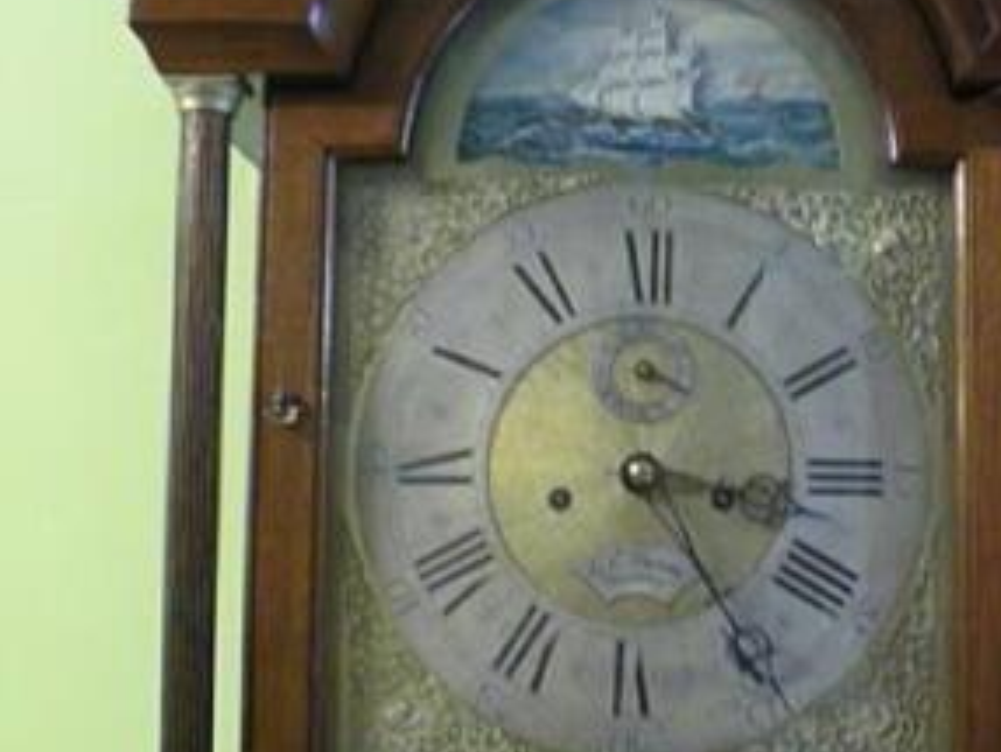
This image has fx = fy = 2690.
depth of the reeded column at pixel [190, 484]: 1.26 meters
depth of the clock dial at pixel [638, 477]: 1.28 meters
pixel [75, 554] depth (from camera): 1.54 meters
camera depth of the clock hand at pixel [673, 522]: 1.28 meters
